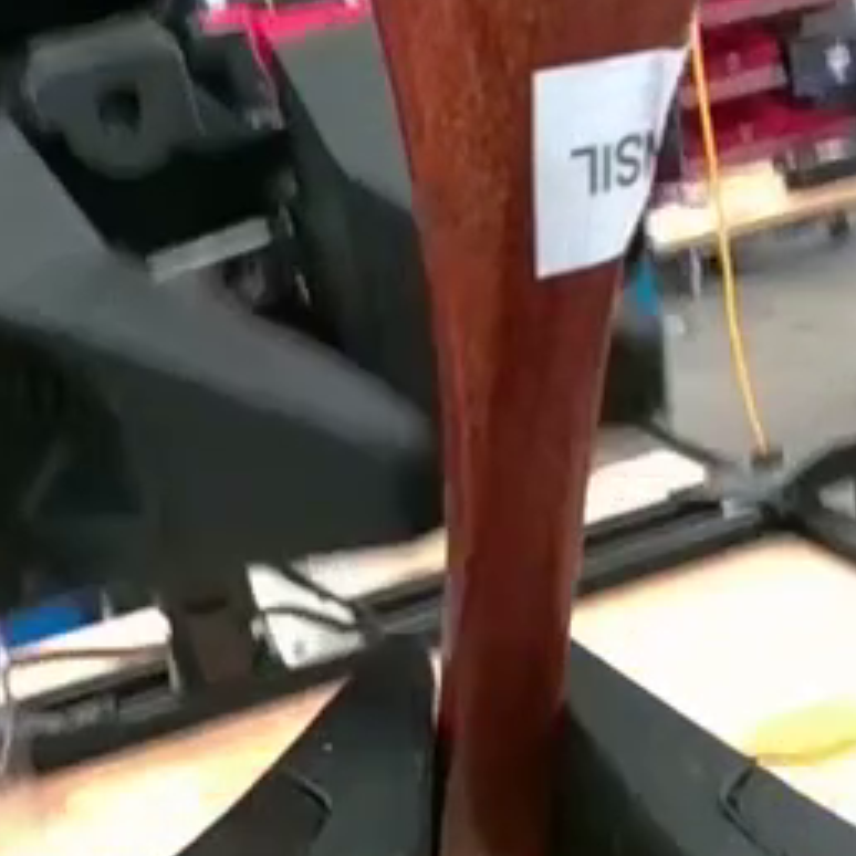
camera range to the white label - 68 millimetres
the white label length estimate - 12 millimetres
